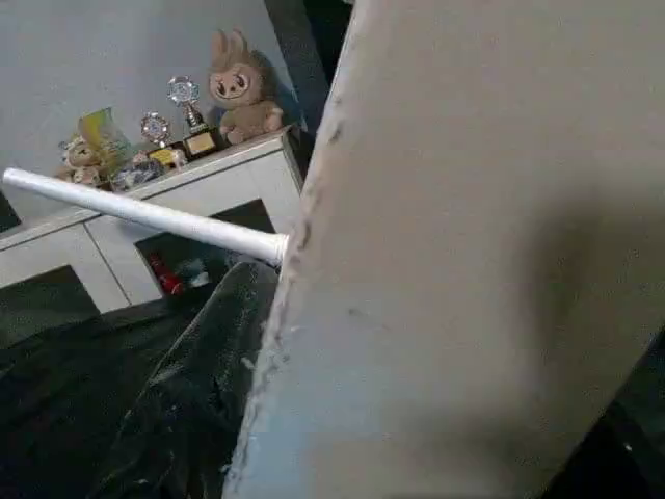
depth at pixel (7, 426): 400 mm
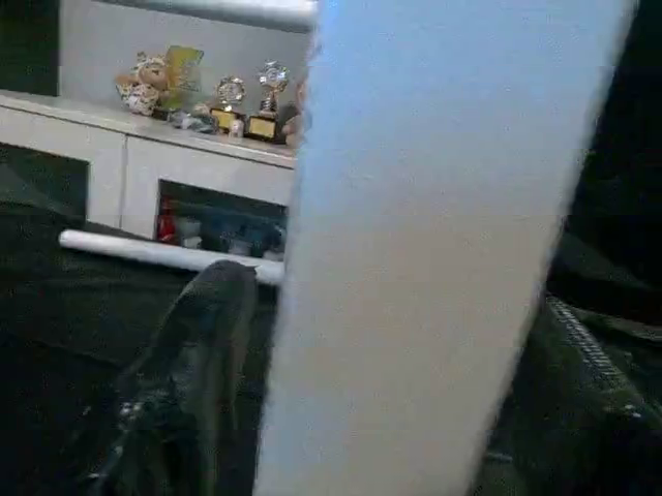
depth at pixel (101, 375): 294 mm
